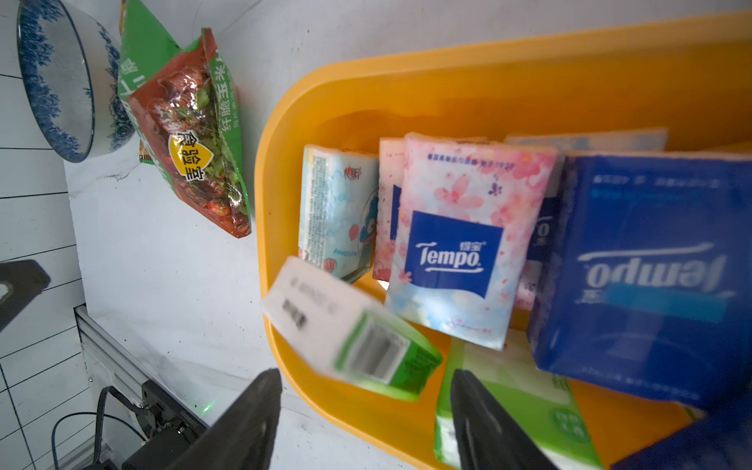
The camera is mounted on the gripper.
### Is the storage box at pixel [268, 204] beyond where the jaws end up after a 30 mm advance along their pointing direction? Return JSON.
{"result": true}

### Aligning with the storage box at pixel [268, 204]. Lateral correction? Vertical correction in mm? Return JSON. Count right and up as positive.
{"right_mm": -50, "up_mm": 41}

